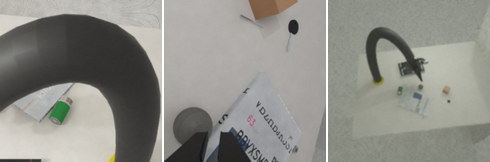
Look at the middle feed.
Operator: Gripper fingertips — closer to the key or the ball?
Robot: The ball
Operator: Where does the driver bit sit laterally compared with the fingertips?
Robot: 39 mm to the right
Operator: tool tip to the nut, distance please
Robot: Roughly 254 mm
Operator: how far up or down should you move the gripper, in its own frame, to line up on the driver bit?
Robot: 89 mm up
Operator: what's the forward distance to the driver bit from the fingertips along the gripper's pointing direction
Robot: Roughly 132 mm
